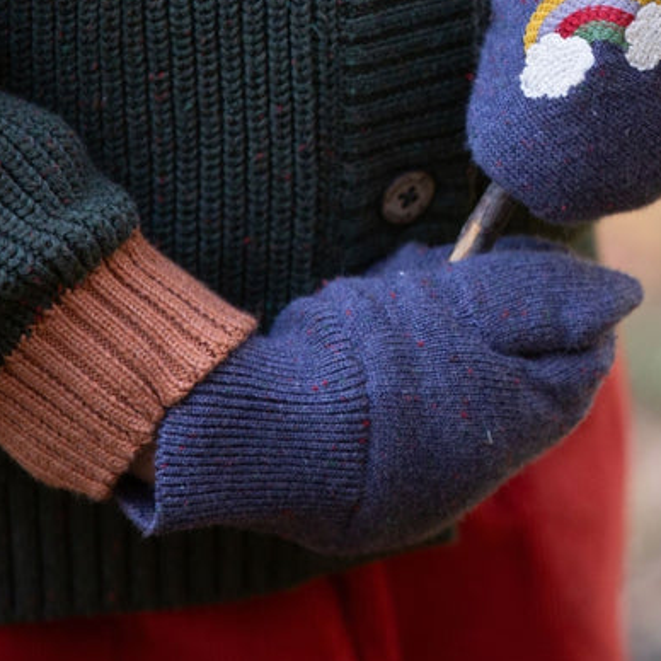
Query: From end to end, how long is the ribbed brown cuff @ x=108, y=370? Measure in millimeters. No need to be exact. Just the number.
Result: 72
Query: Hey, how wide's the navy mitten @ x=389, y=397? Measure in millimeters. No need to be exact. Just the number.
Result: 76
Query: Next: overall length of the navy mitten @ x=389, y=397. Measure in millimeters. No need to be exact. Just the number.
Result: 158
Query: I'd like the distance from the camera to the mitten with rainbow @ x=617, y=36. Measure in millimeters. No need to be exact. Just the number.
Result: 613
